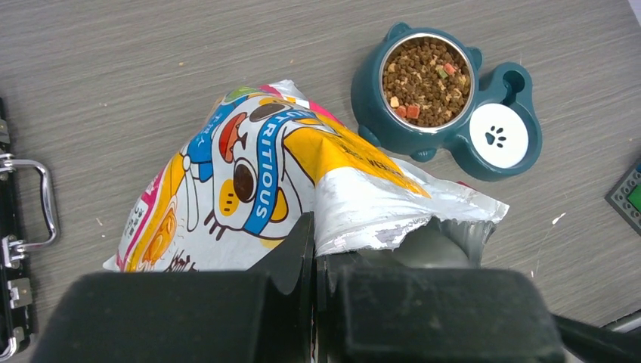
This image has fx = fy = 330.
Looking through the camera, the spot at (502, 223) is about 445 mm away.
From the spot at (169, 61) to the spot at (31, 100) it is 167 mm.
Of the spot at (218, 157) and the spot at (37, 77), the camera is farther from the spot at (37, 77).
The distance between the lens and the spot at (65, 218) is 375 mm.
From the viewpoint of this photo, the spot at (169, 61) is 423 mm away.
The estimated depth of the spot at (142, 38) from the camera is 423 mm.
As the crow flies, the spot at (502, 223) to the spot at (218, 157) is 400 mm.
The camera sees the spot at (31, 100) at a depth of 392 mm.
